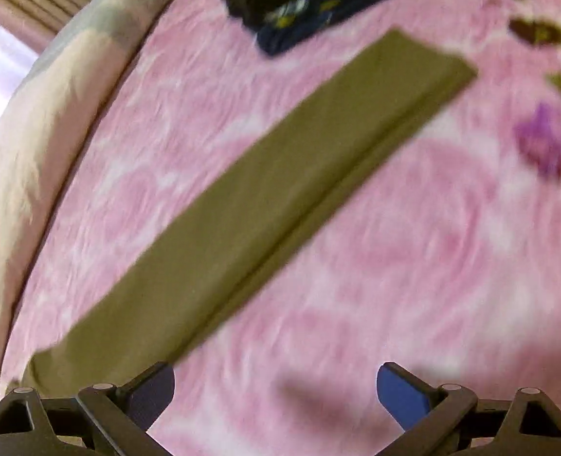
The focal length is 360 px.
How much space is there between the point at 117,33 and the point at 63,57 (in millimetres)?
106

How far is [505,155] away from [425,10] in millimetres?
169

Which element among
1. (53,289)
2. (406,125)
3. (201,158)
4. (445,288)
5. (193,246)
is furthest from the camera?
(53,289)

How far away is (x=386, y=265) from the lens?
0.201 meters

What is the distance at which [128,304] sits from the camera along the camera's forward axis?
0.970 ft

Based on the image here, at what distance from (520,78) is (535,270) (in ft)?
0.450

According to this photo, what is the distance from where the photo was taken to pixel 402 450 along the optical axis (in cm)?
5.9

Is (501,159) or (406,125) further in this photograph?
(406,125)

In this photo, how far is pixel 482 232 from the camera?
177 millimetres

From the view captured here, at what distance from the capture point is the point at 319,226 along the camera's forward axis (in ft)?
0.767

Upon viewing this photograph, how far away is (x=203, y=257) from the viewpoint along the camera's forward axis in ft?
0.877

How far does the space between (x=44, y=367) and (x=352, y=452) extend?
371 mm

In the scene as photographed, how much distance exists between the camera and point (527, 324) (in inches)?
5.77

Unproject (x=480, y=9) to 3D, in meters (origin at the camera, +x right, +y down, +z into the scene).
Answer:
(0.170, -0.196, 0.236)

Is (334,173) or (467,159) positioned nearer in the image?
(467,159)

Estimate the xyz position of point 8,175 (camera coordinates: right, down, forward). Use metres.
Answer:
(-0.453, -0.106, 0.479)

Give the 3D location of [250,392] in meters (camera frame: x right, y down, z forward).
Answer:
(-0.019, 0.105, 0.214)

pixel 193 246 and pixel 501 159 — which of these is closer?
pixel 501 159

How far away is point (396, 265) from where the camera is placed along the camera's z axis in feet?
0.649

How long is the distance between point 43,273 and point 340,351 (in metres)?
0.476

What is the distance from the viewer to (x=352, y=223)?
223mm

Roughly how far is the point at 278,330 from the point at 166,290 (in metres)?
0.106

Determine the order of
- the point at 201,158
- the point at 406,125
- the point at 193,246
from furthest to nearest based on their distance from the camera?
the point at 201,158 > the point at 193,246 > the point at 406,125
